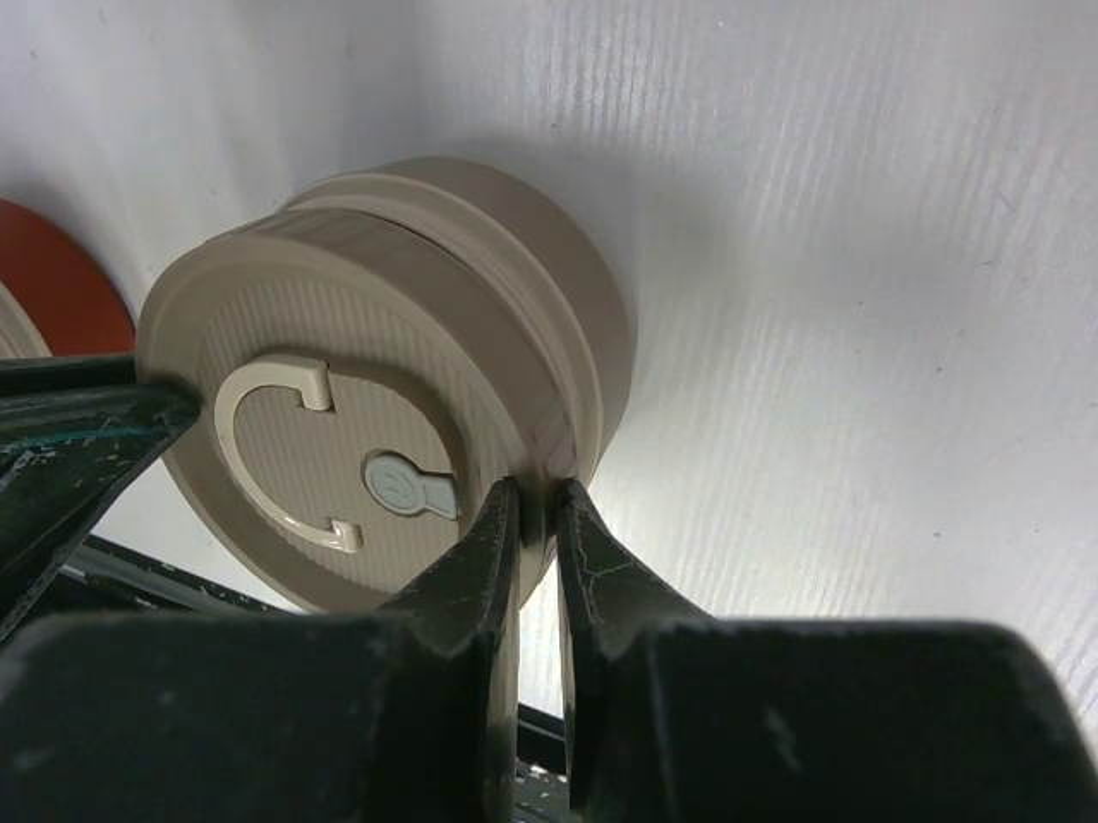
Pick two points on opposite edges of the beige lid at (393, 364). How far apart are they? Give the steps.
Real span ≈ 13.2 cm
Edge pixels: (180, 488), (593, 248)
Span in pixels = √((593 − 180)² + (488 − 248)²) = 478 px
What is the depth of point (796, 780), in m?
0.029
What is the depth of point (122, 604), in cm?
43.2
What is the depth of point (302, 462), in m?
0.166
